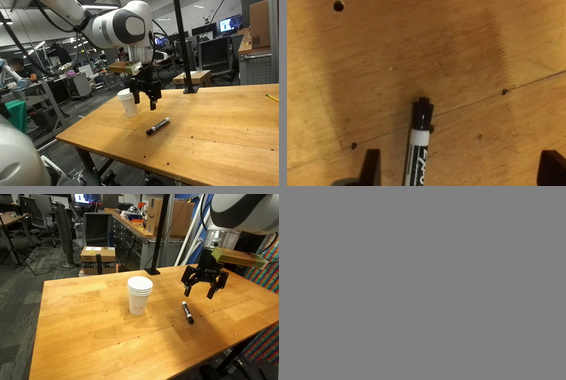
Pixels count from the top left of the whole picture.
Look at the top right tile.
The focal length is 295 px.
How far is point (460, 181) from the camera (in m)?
0.28
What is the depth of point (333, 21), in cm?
25.0
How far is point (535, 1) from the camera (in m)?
0.26
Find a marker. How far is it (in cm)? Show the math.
Location: (418, 157)
Opposite edges: (407, 153), (427, 156)
Apparent size = sqrt((427 - 407)^2 + (156 - 153)^2) = 20 px
True size: about 1.8 cm
Distance = focal length * true size / apparent size = 295 * 1.8 / 20 = 26.6 cm
